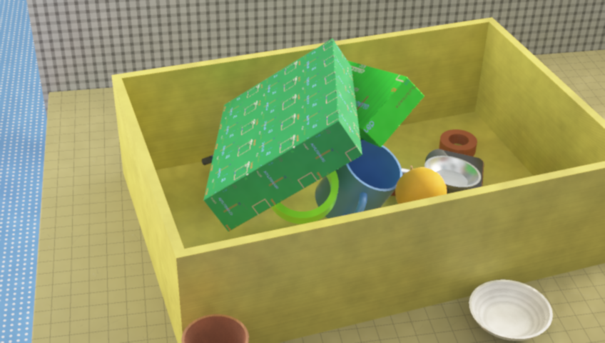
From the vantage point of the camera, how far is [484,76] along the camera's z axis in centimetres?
148.6

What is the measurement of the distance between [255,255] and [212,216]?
0.295m

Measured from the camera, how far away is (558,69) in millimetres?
1662

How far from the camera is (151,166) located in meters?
1.115

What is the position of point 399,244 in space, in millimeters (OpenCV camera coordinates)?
(115, 86, 1087)

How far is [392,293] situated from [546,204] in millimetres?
221

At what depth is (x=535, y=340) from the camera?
1128 mm

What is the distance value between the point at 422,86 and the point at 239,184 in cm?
50.9

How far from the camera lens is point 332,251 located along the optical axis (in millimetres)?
1056

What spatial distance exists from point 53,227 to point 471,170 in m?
0.585

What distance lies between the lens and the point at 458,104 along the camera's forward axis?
151.6 centimetres

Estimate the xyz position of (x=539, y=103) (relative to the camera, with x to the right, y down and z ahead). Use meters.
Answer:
(0.346, -0.099, 1.343)

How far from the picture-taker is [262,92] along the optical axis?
1.270 metres

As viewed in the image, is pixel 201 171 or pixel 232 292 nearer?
pixel 232 292

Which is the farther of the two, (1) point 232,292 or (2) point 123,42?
(2) point 123,42

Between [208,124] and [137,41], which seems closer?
[208,124]

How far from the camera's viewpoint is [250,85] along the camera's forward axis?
53.46 inches
